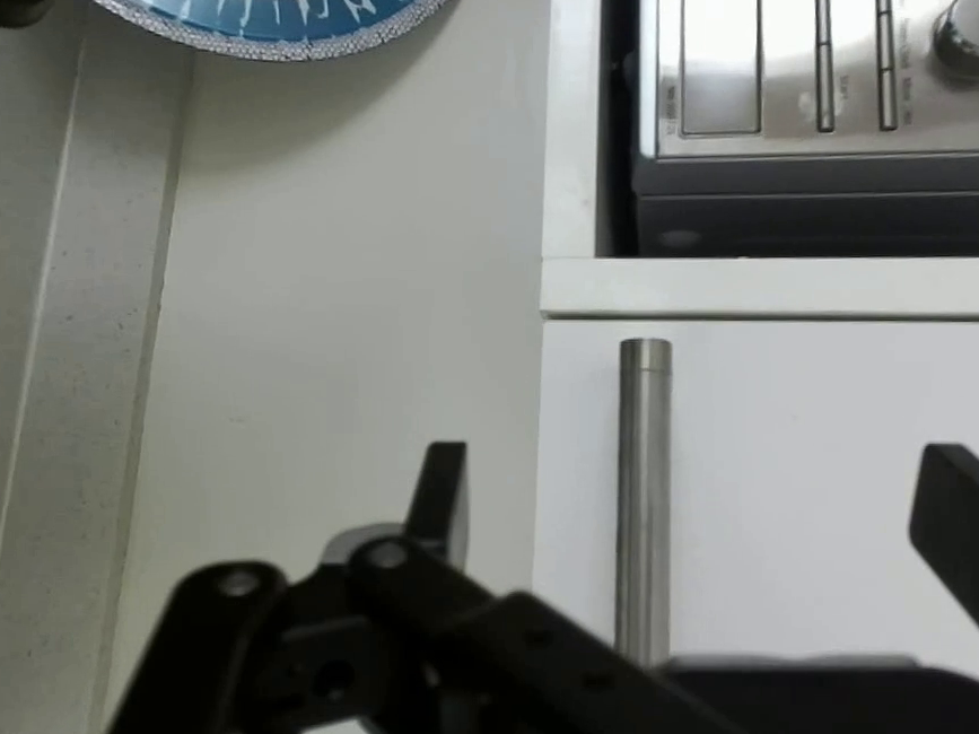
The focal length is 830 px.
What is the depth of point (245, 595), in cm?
10.2
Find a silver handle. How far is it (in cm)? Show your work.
Location: (644, 495)
Edge pixels: (616, 502), (670, 503)
Apparent size = √((670 − 616)² + (503 − 502)²) = 54 px
Physical size ≈ 1.6 cm
Depth = focal length × physical size ÷ apparent size = 830 × 1.6 ÷ 54 = 24.6 cm
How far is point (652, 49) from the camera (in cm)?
30.8
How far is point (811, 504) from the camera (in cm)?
26.0
